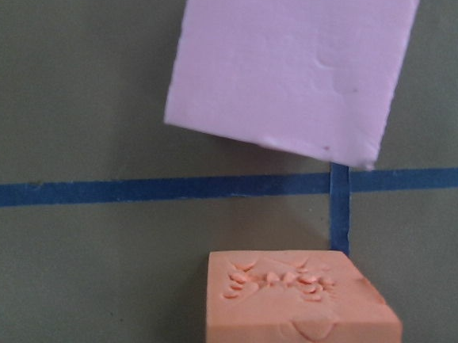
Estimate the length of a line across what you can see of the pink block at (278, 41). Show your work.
Real size ≈ 6.1 cm
Edges: (183, 22), (401, 67)
Size in pixels = √((401 - 183)² + (67 - 22)²) = 223 px
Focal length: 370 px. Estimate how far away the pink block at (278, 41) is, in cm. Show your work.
Distance = focal length · real size / size in pixels = 370 · 6.1 / 223 = 10.1 cm
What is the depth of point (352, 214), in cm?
17.1
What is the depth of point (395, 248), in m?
0.175
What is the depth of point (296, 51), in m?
0.100
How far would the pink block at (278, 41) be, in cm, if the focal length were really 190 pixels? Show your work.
Distance = focal length · real size / size in pixels = 190 · 6.1 / 223 = 5.2 cm
